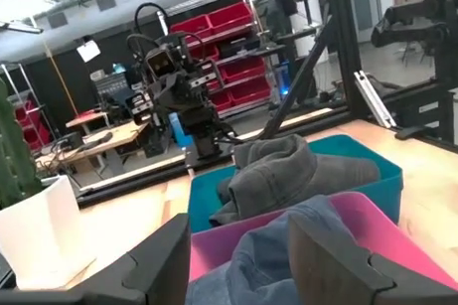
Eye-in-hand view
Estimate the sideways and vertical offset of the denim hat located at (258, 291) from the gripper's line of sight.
The move is 24 mm to the right and 104 mm down.

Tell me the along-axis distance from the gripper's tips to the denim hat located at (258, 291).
93 mm from the fingertips.

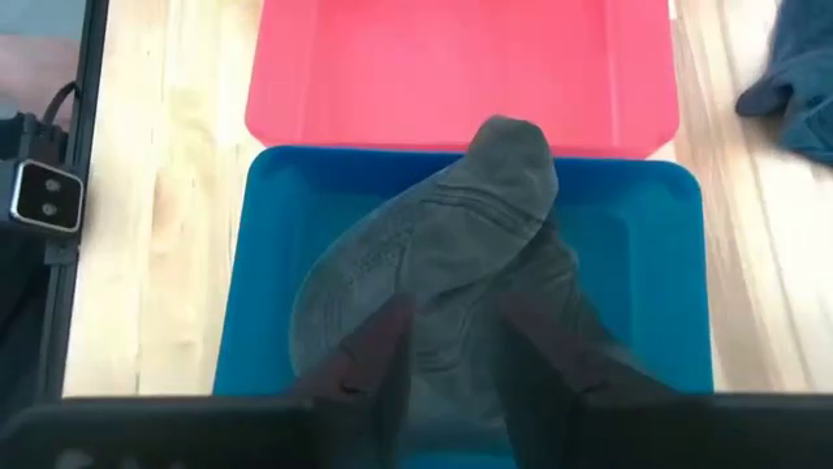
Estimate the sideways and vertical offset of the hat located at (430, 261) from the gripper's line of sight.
The move is 5 mm to the left and 1 mm up.

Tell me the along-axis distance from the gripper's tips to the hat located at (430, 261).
26 mm from the fingertips.

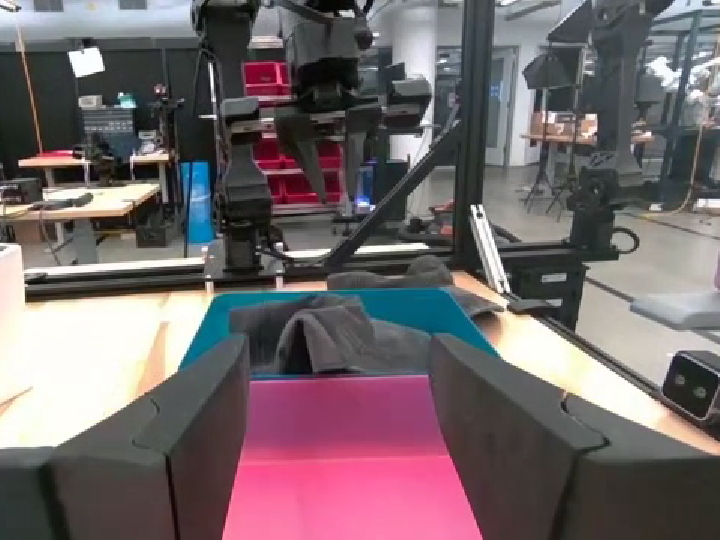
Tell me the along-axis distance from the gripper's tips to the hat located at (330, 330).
247 mm from the fingertips.

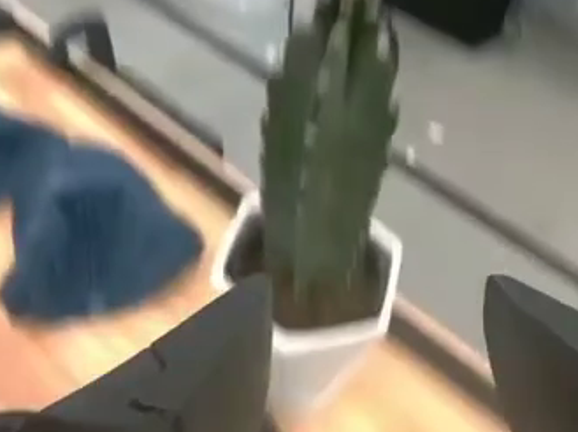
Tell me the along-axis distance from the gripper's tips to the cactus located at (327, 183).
187 mm from the fingertips.

